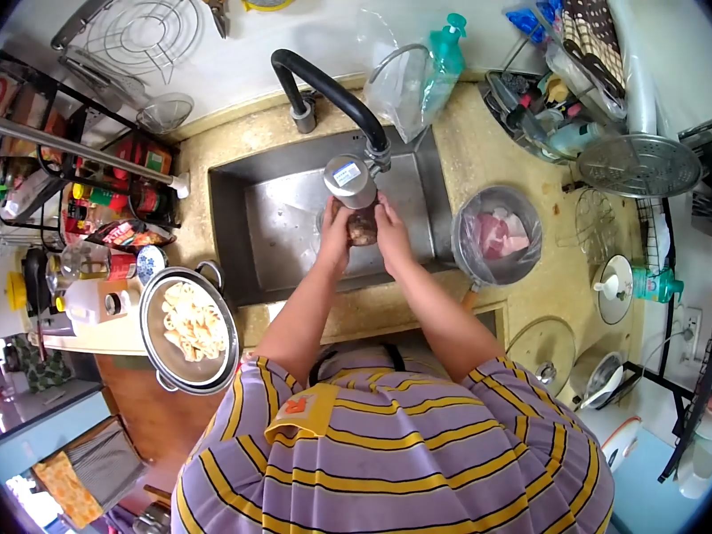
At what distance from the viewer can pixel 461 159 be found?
1.859 ft

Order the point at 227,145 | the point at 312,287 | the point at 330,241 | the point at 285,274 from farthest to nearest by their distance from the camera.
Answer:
the point at 285,274
the point at 227,145
the point at 330,241
the point at 312,287

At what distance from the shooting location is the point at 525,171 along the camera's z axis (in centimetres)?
56.8

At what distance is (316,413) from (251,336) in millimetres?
406

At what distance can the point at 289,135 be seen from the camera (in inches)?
22.69

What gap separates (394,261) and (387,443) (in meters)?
0.314

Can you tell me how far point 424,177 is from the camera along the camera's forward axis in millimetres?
772

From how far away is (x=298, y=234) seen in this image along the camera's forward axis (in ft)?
2.709

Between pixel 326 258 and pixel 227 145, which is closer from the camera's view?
pixel 326 258

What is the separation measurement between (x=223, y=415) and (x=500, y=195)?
25.79 inches

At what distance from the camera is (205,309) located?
0.564 m

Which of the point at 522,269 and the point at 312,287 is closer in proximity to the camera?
the point at 312,287

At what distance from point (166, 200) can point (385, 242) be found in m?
0.555

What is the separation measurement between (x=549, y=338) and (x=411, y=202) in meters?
0.574

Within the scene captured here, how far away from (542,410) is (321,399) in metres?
0.246

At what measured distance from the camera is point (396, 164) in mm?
793

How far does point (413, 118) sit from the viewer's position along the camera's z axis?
0.448m

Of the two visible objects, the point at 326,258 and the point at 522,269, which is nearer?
the point at 326,258

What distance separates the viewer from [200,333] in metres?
0.549

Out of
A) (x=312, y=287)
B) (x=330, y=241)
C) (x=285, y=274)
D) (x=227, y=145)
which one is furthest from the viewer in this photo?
(x=285, y=274)

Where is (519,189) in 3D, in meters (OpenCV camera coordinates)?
(0.401, -0.186, 0.569)

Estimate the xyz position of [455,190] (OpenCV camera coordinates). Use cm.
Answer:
(22.1, -16.8, 56.7)

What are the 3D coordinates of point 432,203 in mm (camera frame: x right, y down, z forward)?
(222, -182, 758)
